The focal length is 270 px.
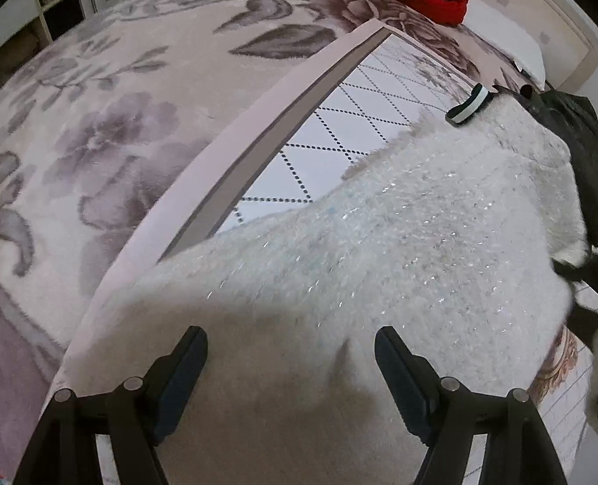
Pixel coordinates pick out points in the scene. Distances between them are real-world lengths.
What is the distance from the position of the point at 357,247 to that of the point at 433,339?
76 millimetres

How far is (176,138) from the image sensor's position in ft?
0.673

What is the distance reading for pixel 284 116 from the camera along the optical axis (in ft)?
0.765

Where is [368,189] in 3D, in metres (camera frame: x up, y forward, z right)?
(0.037, 0.179, 0.047)

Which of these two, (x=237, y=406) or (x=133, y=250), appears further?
(x=133, y=250)

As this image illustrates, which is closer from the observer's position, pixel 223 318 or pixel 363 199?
pixel 223 318

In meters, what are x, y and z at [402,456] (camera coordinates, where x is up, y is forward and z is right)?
(-0.128, 0.116, 0.064)

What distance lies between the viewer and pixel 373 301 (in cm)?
15.0

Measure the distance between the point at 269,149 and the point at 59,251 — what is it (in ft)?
0.647

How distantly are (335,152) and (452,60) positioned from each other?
0.473 metres

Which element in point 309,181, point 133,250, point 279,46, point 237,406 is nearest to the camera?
point 237,406

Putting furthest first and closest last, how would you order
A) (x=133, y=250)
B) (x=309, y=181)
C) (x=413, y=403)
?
(x=309, y=181) > (x=133, y=250) > (x=413, y=403)

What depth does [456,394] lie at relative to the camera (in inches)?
2.51

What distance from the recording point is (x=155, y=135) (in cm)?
20.3

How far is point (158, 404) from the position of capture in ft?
0.202

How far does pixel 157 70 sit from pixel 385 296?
0.330 meters

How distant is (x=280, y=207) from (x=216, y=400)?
13.8 cm

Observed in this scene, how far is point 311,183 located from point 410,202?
0.079m

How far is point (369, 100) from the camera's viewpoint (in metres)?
0.269

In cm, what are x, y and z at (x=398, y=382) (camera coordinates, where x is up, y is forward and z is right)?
(-5.3, 8.7, 3.8)

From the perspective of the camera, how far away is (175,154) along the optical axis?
0.199 metres

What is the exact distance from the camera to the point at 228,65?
25.3cm

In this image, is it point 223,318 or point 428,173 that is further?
point 428,173
